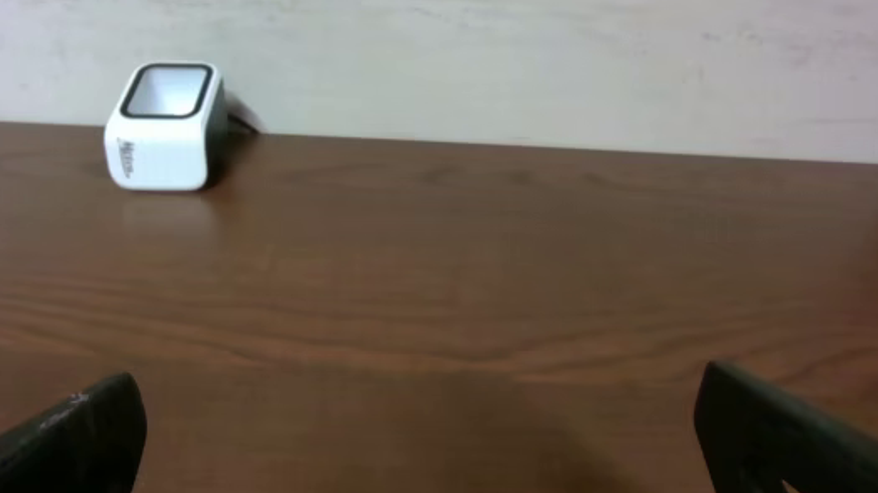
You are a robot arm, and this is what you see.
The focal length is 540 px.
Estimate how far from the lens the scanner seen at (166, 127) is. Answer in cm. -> 46.4 cm
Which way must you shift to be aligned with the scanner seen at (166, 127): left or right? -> left
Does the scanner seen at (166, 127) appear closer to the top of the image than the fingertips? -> yes
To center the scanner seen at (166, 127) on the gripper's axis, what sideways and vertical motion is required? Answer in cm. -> left by 21.2 cm; down by 4.8 cm
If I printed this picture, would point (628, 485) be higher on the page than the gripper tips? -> no
